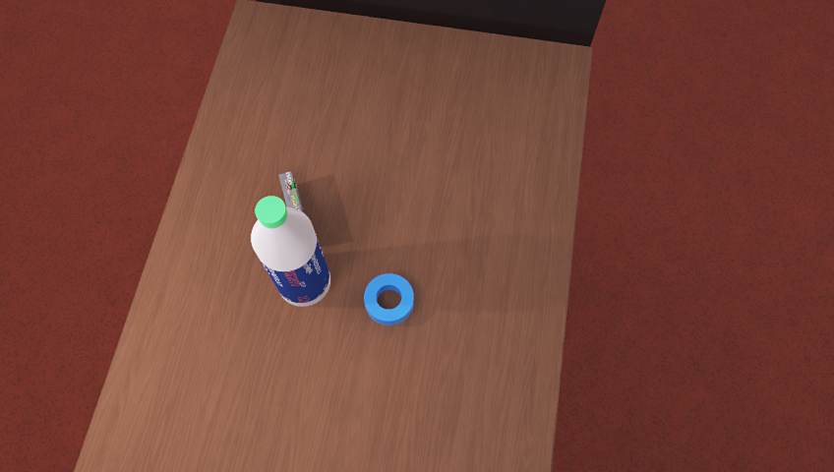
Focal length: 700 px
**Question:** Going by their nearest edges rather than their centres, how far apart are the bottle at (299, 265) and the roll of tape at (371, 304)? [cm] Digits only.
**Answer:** 4.8

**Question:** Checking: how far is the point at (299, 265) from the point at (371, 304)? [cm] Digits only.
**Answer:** 13.7

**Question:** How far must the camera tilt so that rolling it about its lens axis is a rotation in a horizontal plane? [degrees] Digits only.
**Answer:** 23

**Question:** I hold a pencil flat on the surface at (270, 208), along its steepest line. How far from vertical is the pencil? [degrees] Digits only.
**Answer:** 90

